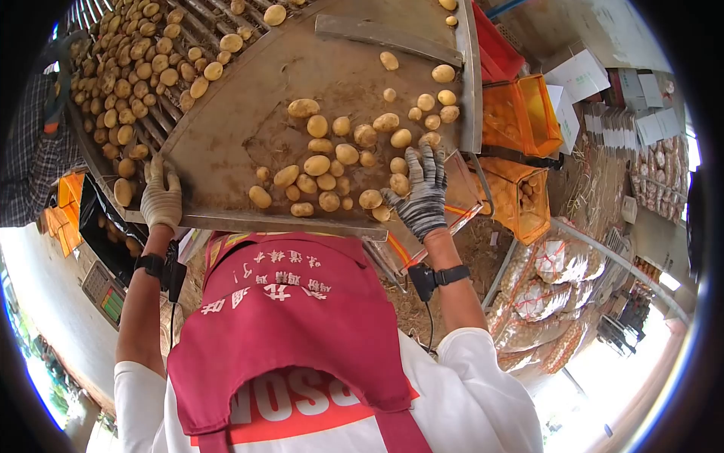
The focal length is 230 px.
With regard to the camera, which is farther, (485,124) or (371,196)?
(485,124)

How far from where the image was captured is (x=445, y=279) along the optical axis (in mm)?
373

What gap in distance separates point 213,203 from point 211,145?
11.4cm

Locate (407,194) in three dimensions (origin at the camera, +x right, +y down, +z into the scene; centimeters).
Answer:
(8.5, -6.0, 42.5)

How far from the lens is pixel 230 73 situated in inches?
11.85

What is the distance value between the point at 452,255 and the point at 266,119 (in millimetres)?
415

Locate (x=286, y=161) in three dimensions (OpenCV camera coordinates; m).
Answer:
(-0.138, -0.119, 0.397)

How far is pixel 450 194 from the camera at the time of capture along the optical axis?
3.986 feet

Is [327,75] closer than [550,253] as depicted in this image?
Yes

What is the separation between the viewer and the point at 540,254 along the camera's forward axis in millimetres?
1097

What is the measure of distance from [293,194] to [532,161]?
5.714 ft

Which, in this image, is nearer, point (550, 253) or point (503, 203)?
point (503, 203)

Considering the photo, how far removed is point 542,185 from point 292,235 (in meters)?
0.983

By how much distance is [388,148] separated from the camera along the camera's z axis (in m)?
0.440

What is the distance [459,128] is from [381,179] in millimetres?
215

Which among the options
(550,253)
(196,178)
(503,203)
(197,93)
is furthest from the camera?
(550,253)

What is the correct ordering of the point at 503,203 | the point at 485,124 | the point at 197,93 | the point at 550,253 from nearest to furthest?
the point at 197,93 → the point at 503,203 → the point at 485,124 → the point at 550,253

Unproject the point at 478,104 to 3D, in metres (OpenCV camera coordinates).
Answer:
(0.242, -0.247, 0.386)

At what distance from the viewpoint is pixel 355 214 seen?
462mm

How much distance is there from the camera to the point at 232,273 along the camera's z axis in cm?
26.5

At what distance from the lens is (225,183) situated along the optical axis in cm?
37.8

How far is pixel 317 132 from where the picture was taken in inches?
14.60

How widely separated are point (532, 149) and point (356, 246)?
753 millimetres
